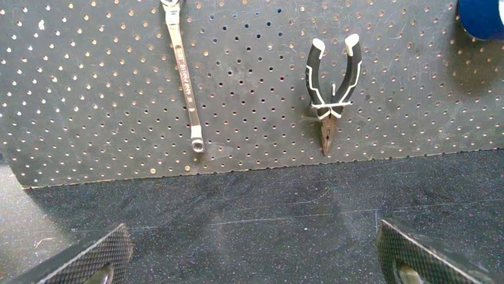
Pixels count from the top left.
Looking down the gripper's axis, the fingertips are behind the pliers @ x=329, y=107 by 9.2 inches.
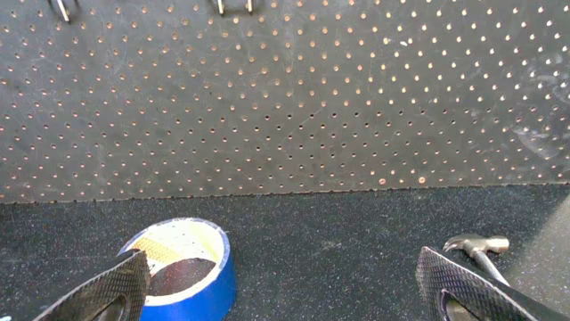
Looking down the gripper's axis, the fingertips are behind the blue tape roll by 2.5 inches.
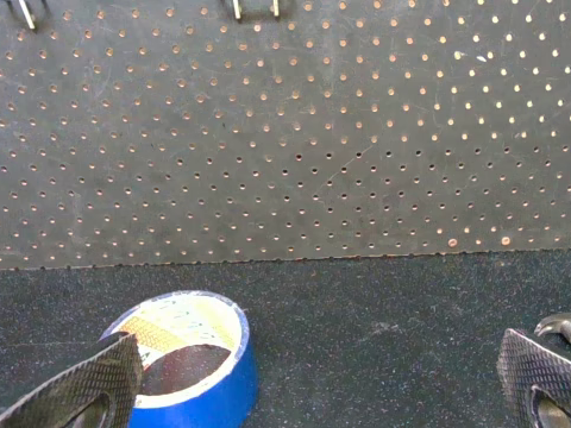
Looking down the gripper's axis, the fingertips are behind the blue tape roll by 2.5 inches.
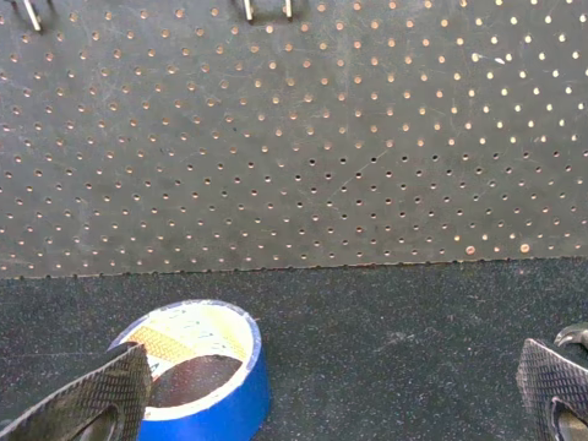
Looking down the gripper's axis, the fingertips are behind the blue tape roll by 2.5 inches.
